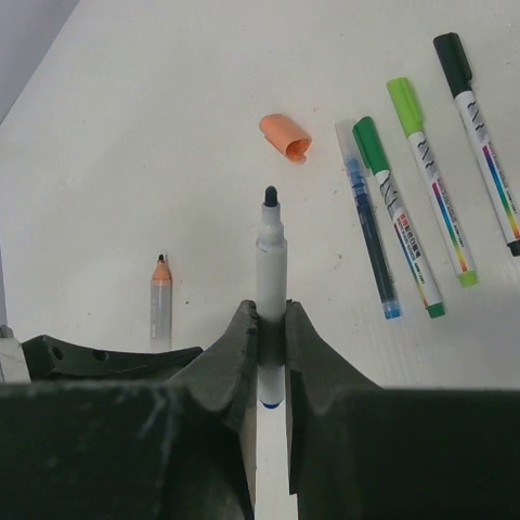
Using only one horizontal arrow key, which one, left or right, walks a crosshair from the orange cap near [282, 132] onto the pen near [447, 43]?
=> Right.
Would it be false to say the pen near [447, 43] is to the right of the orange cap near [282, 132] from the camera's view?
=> No.
